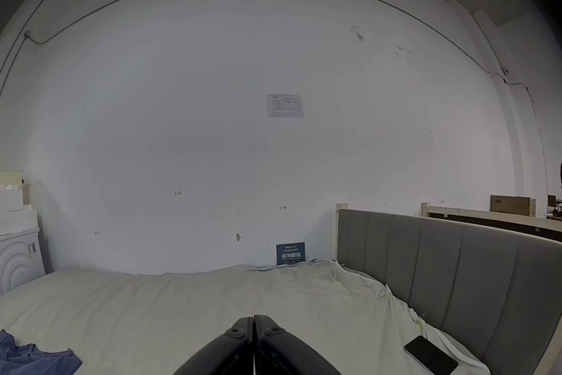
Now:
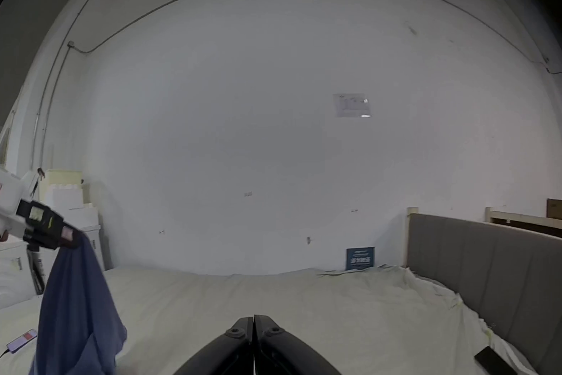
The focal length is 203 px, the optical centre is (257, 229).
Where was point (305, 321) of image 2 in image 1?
[227, 315]
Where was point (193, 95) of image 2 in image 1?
[132, 93]
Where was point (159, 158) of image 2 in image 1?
[94, 157]
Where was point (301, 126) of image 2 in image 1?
[232, 125]
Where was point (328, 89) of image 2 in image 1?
[263, 89]
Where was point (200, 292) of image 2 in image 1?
[131, 291]
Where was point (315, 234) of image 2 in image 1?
[244, 231]
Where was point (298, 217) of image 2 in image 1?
[227, 215]
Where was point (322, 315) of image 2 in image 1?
[244, 309]
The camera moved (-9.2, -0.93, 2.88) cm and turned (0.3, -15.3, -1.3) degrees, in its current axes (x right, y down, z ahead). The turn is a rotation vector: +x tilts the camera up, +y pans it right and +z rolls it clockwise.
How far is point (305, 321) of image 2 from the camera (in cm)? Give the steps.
Match in image 1: (227, 315)
Lens distortion: too large to triangulate
Depth ~ 61.5 cm
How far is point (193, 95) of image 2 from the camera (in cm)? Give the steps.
Match in image 1: (132, 93)
Lens distortion: too large to triangulate
Depth ~ 115.7 cm
